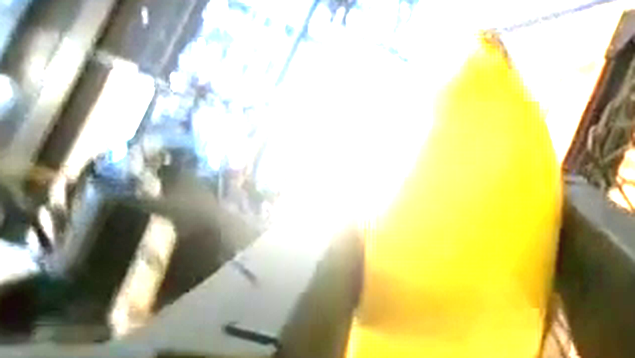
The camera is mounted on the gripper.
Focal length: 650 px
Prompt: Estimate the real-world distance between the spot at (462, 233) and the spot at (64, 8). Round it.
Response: 4.2 meters

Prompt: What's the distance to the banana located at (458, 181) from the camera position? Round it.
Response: 0.1 meters

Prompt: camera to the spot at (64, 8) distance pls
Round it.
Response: 3.9 meters

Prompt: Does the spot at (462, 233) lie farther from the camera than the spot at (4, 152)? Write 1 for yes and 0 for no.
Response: 0

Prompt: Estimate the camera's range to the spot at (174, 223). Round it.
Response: 0.3 meters

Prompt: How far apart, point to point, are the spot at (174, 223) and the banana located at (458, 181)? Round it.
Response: 0.2 meters

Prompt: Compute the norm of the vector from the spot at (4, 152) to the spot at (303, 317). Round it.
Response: 4.3 meters

